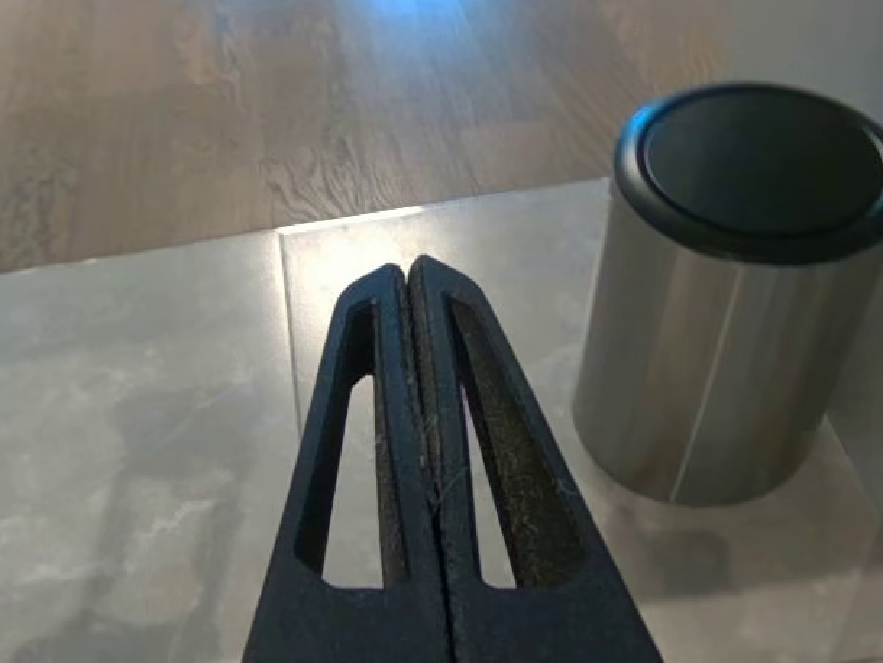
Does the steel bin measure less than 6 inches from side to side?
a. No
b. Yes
a

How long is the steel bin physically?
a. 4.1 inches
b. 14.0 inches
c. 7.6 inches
b

